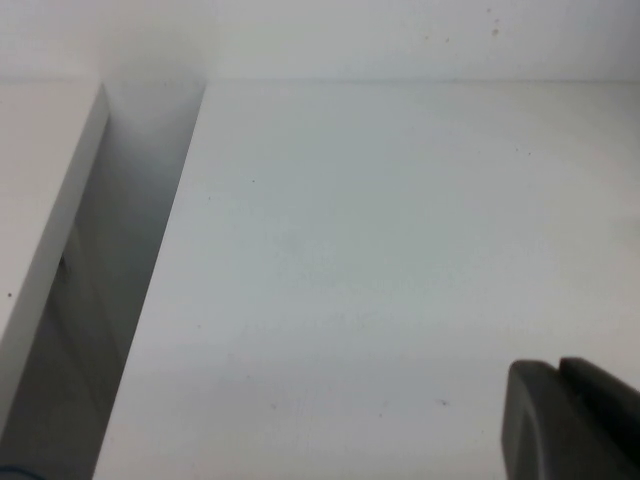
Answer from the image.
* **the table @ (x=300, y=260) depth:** 39.8 cm
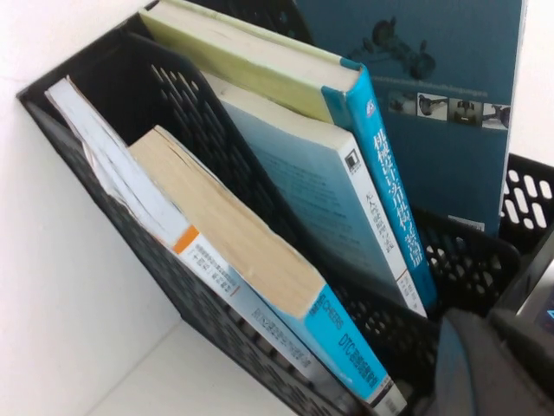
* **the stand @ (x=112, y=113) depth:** 36.8 cm
